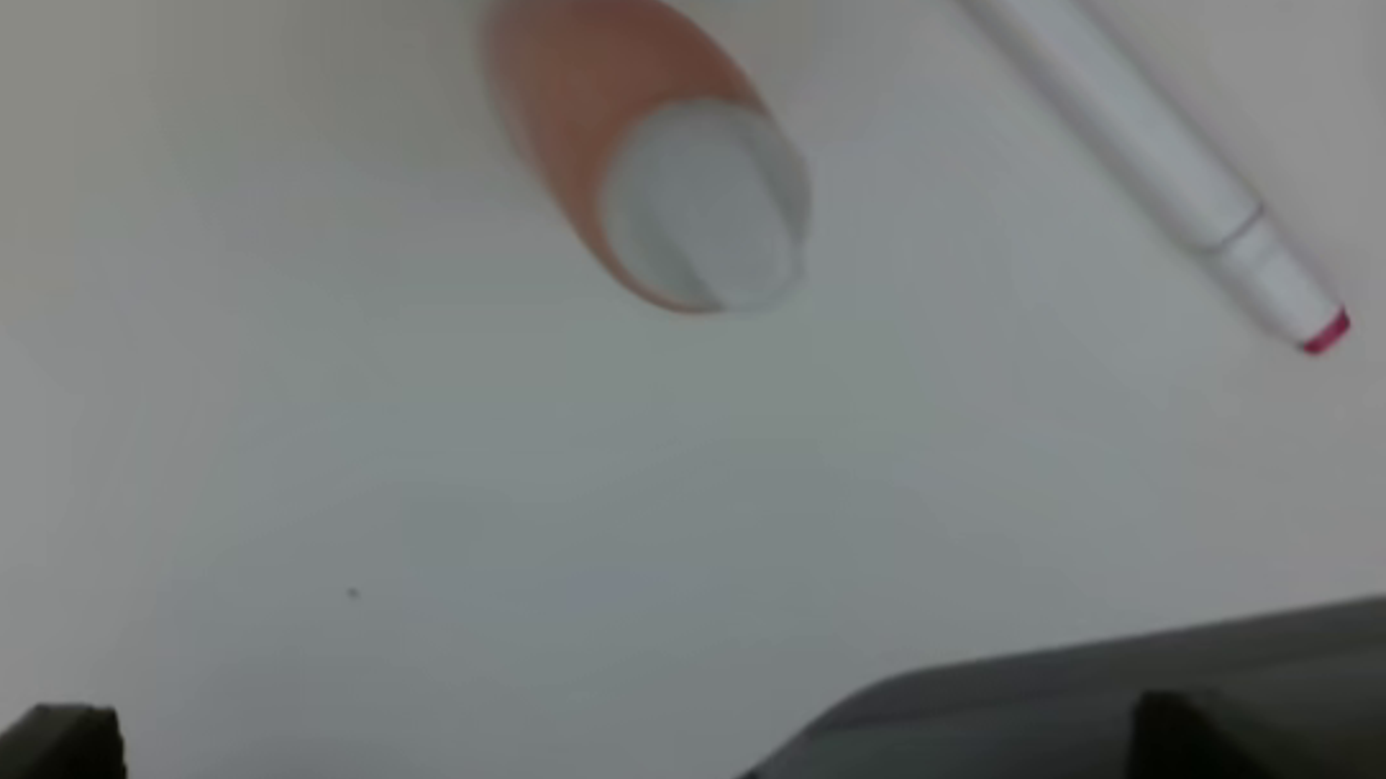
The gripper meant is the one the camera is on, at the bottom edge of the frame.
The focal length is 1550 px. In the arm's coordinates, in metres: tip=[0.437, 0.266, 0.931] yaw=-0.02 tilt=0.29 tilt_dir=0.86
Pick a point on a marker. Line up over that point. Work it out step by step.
Marker: pixel (1092, 65)
Spot straight below the gripper: (430, 387)
Offset right in the image ≈ 0.117 m
Offset up in the image ≈ 0.054 m
Image right, in the arm's axes = (cos(yaw), sin(yaw)) = (cos(-0.02), sin(-0.02)) = (1.000, -0.020)
Image up, in the arm's axes = (-sin(yaw), cos(yaw)) = (0.020, 1.000)
Move = offset right × image right + offset up × image up = 0.117 × (1.000, -0.020) + 0.054 × (0.020, 1.000) = (0.118, 0.052) m
Goal = tip + move = (0.437, 0.266) + (0.118, 0.052) = (0.555, 0.318) m
Length of the move = √(0.118² + 0.052²) = 0.129 m
Already lined up (within 0.02 m)? 0.129 ≥ 0.02, so no
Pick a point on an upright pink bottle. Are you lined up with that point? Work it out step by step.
Upright pink bottle: pixel (657, 172)
Spot straight below the gripper: (430, 387)
Offset right in the image ≈ 0.038 m
Offset up in the image ≈ 0.037 m
Image right, in the arm's axes = (cos(yaw), sin(yaw)) = (cos(-0.02), sin(-0.02)) = (1.000, -0.020)
Image up, in the arm's axes = (-sin(yaw), cos(yaw)) = (0.020, 1.000)
Move = offset right × image right + offset up × image up = 0.038 × (1.000, -0.020) + 0.037 × (0.020, 1.000) = (0.039, 0.036) m
Goal = tip + move = (0.437, 0.266) + (0.039, 0.036) = (0.476, 0.302) m
Length of the move = √(0.039² + 0.036²) = 0.053 m
Lined up (within 0.02 m)? 0.053 ≥ 0.02, so no
